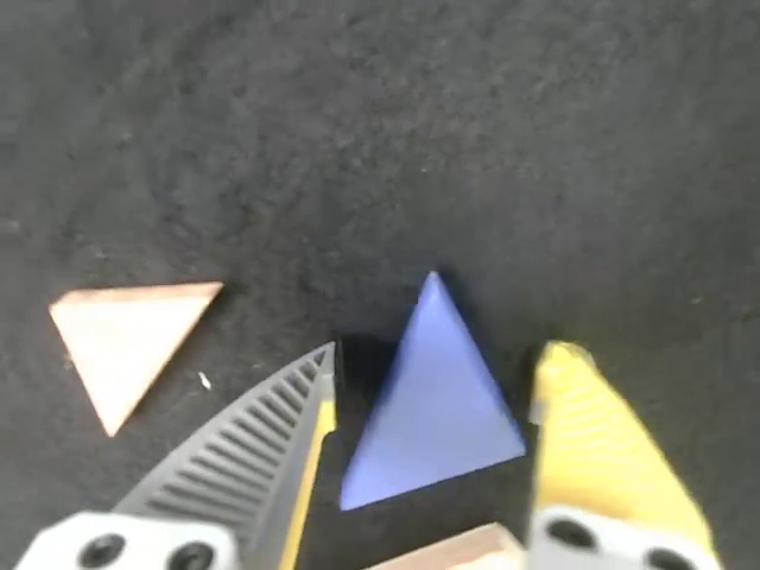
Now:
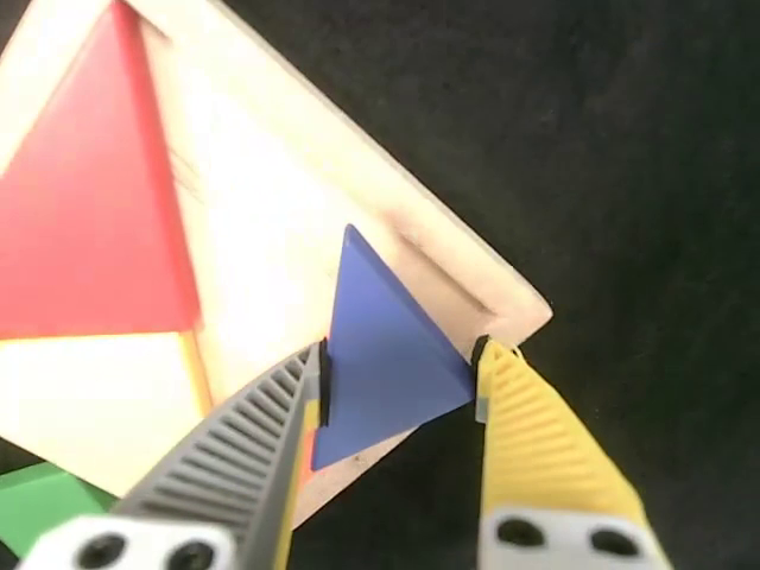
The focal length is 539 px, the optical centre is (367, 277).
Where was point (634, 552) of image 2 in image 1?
on the gripper
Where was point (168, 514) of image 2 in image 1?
on the gripper
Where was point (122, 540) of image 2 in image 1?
on the gripper
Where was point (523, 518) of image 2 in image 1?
on the gripper
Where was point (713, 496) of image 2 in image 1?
out of view
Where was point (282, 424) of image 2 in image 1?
on the gripper
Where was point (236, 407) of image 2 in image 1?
on the gripper
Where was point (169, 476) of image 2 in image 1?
on the gripper
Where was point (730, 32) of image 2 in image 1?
out of view
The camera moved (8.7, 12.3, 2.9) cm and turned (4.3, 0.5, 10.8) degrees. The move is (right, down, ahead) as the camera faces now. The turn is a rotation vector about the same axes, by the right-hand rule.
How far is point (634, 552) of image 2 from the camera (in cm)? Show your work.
Same point in image 1: it moves with the camera, so can't triangulate
Depth ≈ 7.0 cm
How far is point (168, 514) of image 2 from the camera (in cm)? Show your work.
Same point in image 1: it moves with the camera, so can't triangulate
Depth ≈ 7.9 cm
